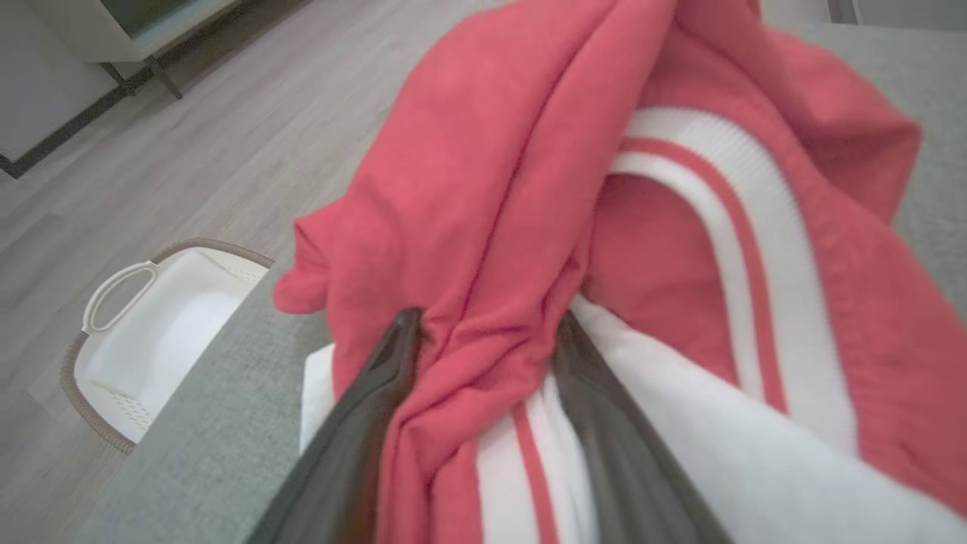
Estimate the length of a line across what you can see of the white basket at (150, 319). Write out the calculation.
Physical span ≈ 24.8 cm
Edge pixels: (80, 415), (211, 239)
Span in pixels = √((211 − 80)² + (415 − 239)²) = 219 px
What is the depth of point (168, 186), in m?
0.88
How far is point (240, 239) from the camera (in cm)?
71.7
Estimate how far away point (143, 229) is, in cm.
79.7
